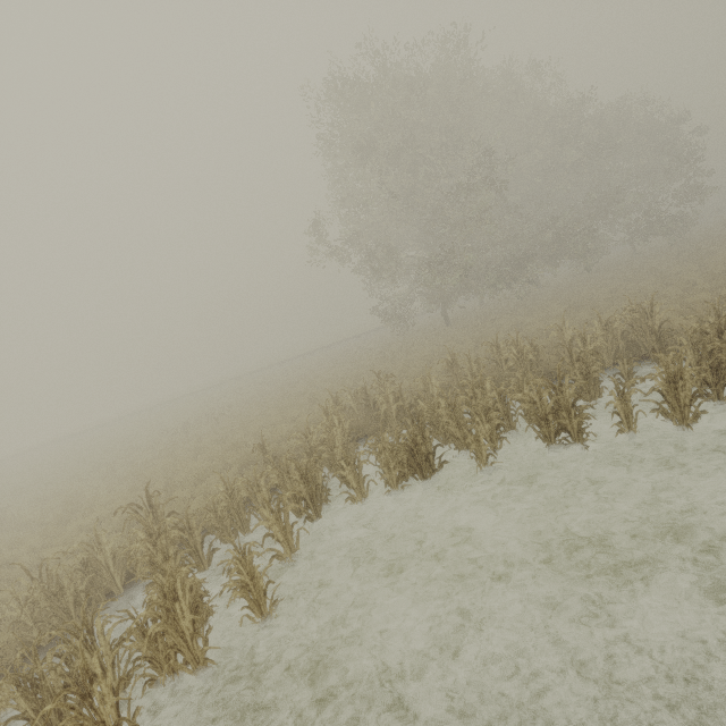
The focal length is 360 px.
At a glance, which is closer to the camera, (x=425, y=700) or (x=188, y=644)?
(x=425, y=700)

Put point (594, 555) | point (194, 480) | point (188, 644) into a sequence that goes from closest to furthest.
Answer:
1. point (188, 644)
2. point (594, 555)
3. point (194, 480)

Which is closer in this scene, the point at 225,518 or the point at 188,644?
the point at 188,644

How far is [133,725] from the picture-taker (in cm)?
459

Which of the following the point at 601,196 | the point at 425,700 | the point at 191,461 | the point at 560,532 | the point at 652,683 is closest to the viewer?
the point at 652,683

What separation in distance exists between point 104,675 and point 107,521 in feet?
23.8

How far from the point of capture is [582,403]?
9.76m

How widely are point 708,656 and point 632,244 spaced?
34264mm

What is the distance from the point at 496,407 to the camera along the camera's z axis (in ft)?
29.5

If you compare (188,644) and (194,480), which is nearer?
(188,644)

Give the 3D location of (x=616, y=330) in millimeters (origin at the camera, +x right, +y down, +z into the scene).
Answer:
(7803, -995, 11172)

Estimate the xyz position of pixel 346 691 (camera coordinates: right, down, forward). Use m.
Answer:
(-0.22, 4.39, 4.85)

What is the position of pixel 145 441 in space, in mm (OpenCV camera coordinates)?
(-13484, 4894, 22531)

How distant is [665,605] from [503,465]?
4.03m

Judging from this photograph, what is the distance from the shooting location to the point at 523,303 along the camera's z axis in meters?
25.6

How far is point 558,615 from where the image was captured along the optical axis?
4.89m

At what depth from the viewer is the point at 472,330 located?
22.1m

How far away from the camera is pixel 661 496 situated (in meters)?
6.20

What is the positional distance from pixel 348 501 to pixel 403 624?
3.68 m

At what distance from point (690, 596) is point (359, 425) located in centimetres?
910

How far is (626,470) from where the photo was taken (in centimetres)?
703

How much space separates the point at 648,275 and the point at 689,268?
277 centimetres
